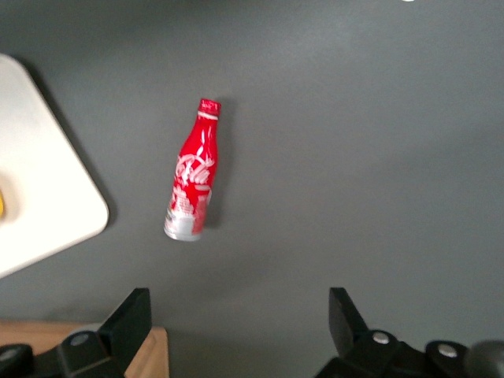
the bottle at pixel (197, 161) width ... 48 millimetres
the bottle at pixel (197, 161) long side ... 184 millimetres
